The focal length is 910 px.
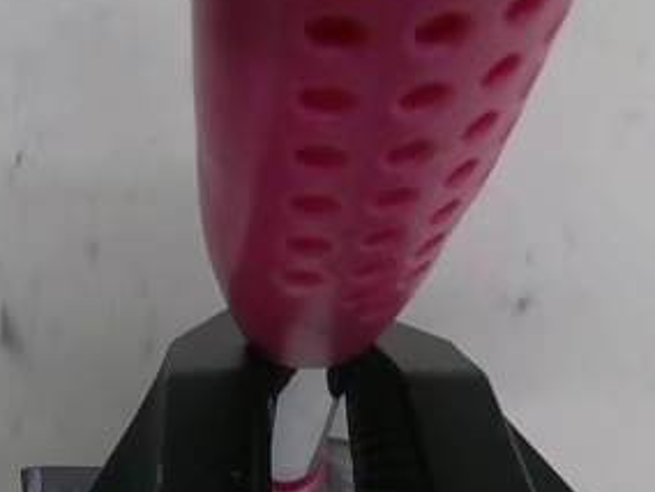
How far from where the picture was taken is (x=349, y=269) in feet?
0.211

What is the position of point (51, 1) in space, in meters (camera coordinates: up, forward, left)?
(0.037, 0.132, 0.041)

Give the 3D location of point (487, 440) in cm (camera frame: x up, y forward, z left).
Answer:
(-1.5, 6.9, -1.2)

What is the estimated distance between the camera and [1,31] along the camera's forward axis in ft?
0.430

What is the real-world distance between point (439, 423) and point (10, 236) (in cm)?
8.9

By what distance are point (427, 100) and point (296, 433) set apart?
0.057 metres

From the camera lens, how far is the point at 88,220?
138 millimetres

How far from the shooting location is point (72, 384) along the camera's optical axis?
0.141m

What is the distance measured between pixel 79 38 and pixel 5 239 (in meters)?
0.033

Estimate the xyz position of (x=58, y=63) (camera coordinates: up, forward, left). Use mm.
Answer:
(28, 134, 41)

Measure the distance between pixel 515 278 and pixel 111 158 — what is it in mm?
69

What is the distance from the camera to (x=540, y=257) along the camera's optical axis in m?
0.154

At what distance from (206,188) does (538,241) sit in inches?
3.97

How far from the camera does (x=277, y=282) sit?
67mm

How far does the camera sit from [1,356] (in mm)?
138

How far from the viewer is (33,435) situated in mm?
140

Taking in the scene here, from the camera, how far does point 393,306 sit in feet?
0.242
